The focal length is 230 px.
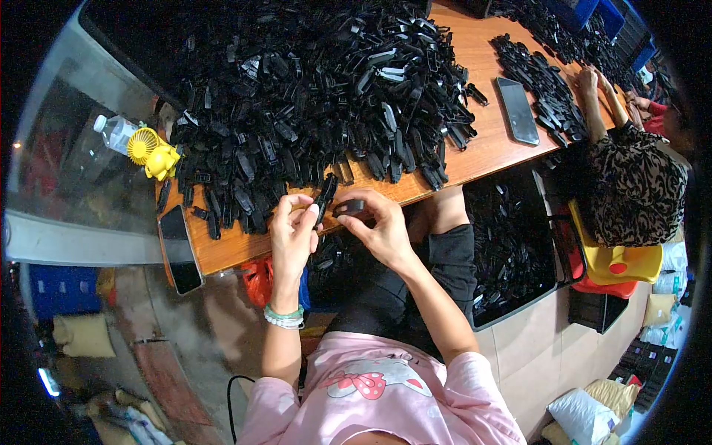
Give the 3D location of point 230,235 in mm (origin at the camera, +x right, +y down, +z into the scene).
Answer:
(-212, 25, 356)

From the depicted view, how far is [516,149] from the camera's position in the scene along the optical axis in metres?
0.340

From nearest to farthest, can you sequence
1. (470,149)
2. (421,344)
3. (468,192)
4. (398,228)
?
(398,228), (470,149), (421,344), (468,192)

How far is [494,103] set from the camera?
0.357 metres

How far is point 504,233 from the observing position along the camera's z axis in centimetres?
66.9

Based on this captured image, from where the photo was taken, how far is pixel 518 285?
2.045 ft

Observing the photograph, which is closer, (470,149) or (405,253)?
(405,253)

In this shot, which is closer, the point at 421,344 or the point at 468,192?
the point at 421,344

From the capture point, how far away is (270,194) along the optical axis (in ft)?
1.110

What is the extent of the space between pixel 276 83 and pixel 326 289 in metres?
0.549

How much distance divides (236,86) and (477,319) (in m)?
0.891

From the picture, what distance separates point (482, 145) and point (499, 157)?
3.9 centimetres

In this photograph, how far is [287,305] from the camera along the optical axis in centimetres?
28.9

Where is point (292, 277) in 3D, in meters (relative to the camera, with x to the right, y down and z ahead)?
(-0.077, 0.071, 0.277)

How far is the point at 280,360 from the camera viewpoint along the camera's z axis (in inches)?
11.52

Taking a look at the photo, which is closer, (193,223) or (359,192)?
(359,192)

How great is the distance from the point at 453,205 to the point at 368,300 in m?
0.301

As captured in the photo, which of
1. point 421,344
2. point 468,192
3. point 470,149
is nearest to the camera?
point 470,149

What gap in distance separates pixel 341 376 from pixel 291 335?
9.6cm

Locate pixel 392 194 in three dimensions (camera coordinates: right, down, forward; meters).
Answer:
(0.060, -0.041, 0.345)

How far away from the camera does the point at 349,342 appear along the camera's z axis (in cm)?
40.1

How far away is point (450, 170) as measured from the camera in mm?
344

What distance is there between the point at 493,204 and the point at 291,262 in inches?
28.55
